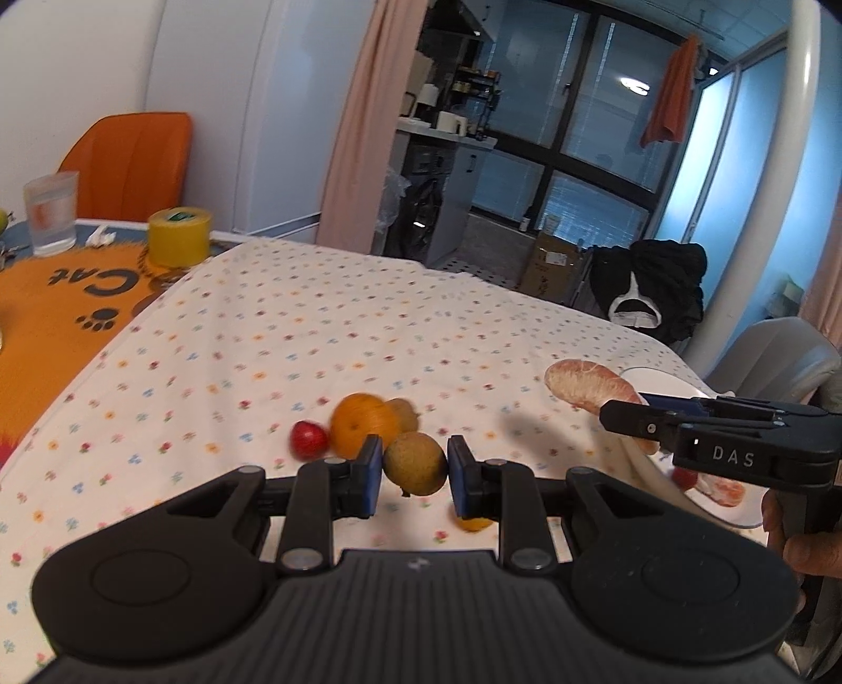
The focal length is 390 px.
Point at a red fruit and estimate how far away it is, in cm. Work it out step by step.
Pixel: (307, 439)
Opposite edges: (288, 441), (329, 441)
Apparent size = 329 - 288 = 41 px
Actual size ~ 2.4 cm
Distance from the camera = focal length * actual size / apparent size = 390 * 2.4 / 41 = 22.8 cm
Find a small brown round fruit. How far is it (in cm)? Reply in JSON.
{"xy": [414, 463], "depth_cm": 13.5}
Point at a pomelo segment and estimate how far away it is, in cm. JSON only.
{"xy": [589, 387], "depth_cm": 22.9}
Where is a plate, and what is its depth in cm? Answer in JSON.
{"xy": [663, 381], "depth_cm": 35.9}
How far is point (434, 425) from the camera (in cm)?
27.6
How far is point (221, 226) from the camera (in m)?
0.866
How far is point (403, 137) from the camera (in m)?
1.403
